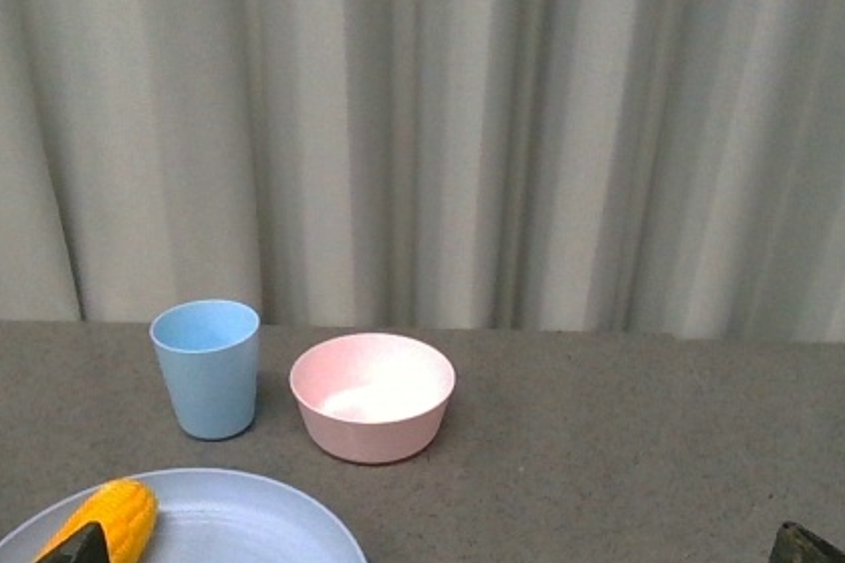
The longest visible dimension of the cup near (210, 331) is 104 mm.
